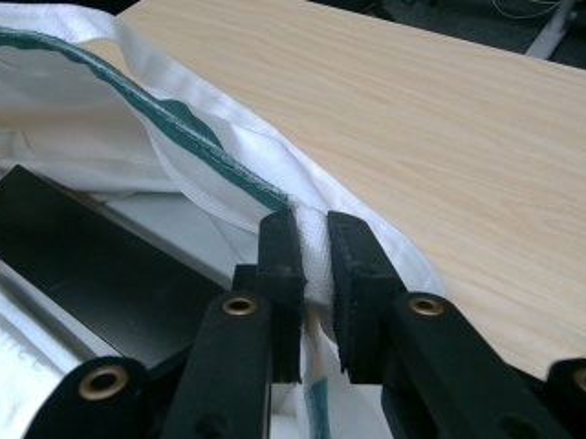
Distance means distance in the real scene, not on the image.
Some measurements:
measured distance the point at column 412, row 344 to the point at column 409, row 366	0.3 cm.
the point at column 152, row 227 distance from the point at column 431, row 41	30.6 cm.
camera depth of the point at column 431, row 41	37.9 cm.
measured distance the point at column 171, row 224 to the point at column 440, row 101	23.5 cm.
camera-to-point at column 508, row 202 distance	26.9 cm.
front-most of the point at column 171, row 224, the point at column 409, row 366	The point at column 409, row 366.
